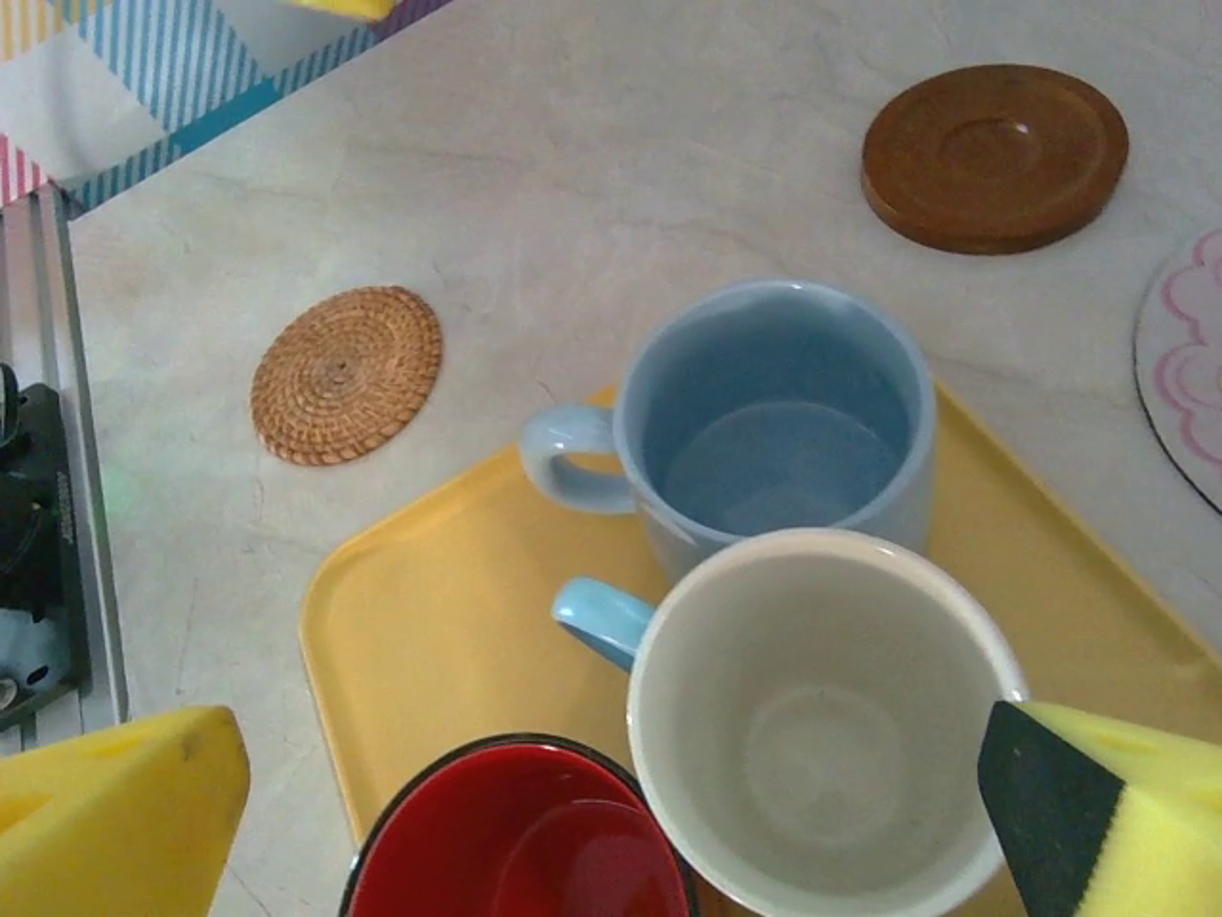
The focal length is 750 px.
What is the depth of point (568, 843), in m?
0.247
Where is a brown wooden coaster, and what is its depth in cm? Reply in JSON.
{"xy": [346, 373], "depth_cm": 38.0}
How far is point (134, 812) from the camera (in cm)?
7.4
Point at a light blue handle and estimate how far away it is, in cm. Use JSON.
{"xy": [608, 619], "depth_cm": 19.2}
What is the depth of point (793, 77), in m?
0.404
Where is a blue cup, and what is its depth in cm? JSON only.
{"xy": [778, 409], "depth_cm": 29.9}
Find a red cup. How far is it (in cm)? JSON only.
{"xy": [520, 826], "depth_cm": 24.3}
